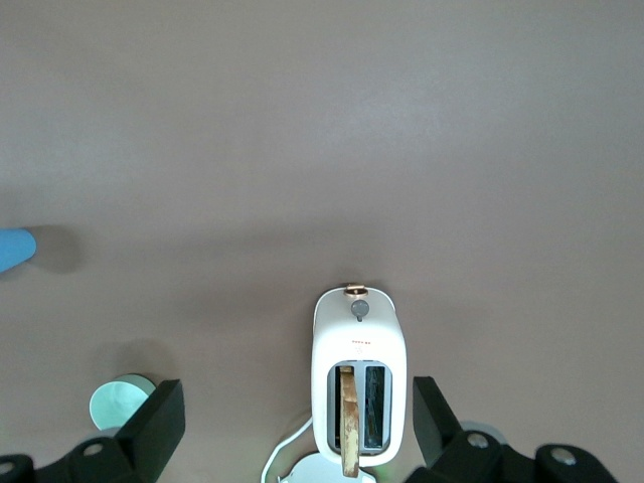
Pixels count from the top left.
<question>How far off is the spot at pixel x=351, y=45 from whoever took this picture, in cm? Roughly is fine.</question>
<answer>Its depth is about 58 centimetres.</answer>
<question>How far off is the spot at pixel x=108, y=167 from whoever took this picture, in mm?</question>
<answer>It's roughly 640 millimetres from the lens.</answer>
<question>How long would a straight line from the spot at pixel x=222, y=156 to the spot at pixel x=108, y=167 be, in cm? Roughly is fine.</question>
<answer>That's roughly 20 centimetres.</answer>
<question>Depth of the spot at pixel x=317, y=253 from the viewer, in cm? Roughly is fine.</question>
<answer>Approximately 66 centimetres.</answer>
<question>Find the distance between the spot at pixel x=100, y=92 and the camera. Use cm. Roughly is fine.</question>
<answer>It's roughly 61 centimetres from the lens.</answer>
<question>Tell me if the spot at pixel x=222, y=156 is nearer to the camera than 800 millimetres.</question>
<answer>Yes</answer>
